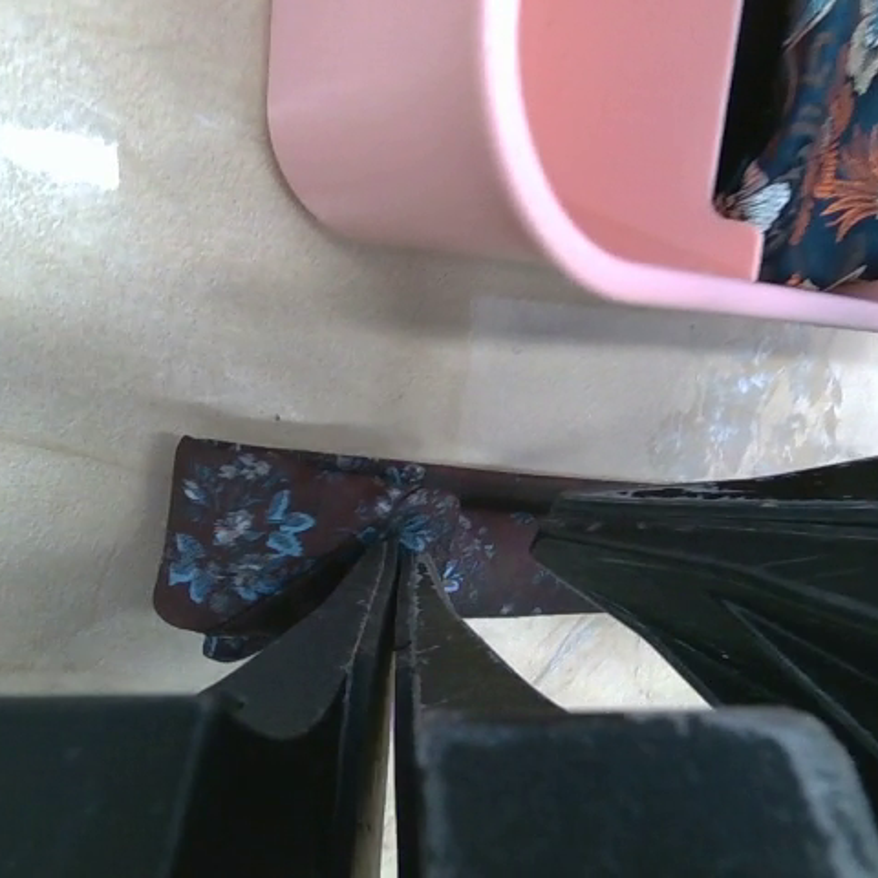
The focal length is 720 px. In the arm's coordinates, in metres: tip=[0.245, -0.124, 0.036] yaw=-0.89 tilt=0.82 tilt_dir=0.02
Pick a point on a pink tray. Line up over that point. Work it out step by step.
Pink tray: pixel (611, 83)
Going straight down, the gripper lands at: (334, 523)
Gap right in the picture ≈ 0.038 m
Gap up in the picture ≈ 0.094 m
Picture right, in the arm's axes = (cos(yaw), sin(yaw)) = (cos(-0.89), sin(-0.89)) = (0.629, -0.777)
Picture up, in the arm's axes = (-sin(yaw), cos(yaw)) = (0.777, 0.629)
Move = gap right × picture right + gap up × picture up = 0.038 × (0.629, -0.777) + 0.094 × (0.777, 0.629) = (0.097, 0.030) m
New position = tip + move = (0.245, -0.124) + (0.097, 0.030) = (0.342, -0.094) m
Distance to move = √(0.097² + 0.030²) = 0.102 m
Lined up before the move (within 0.02 m)? 0.102 ≥ 0.02, so no
